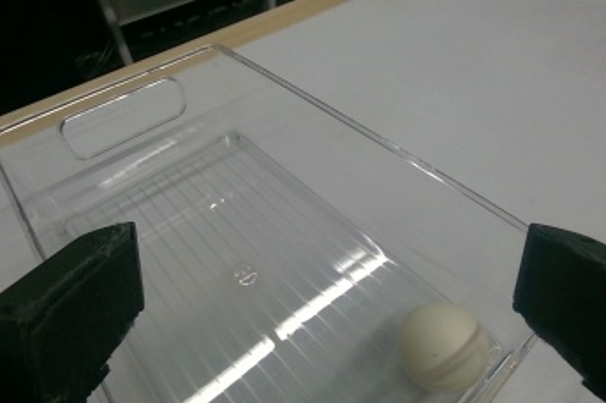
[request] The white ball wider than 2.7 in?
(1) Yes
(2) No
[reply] (2) No
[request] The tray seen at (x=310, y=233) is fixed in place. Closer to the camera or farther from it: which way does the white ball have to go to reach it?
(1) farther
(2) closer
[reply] (1) farther
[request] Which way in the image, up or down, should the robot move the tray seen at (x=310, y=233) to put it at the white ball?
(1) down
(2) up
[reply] (1) down
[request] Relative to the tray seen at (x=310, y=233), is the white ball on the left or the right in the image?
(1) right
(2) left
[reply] (1) right
